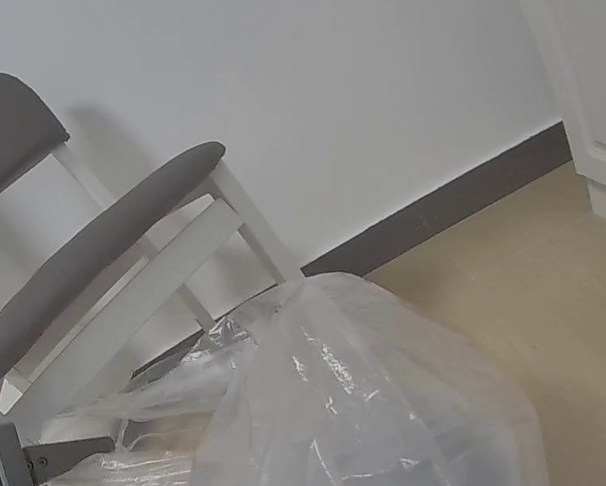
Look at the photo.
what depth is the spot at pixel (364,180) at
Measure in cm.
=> 86.9
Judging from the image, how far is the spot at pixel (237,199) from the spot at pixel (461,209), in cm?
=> 60.3
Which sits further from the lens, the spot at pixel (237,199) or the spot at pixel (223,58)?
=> spot at pixel (223,58)
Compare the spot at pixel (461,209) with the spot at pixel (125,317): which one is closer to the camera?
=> spot at pixel (125,317)
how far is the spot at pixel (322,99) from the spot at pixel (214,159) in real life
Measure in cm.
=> 43.4
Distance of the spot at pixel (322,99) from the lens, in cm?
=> 80.6
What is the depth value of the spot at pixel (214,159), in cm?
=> 43.6
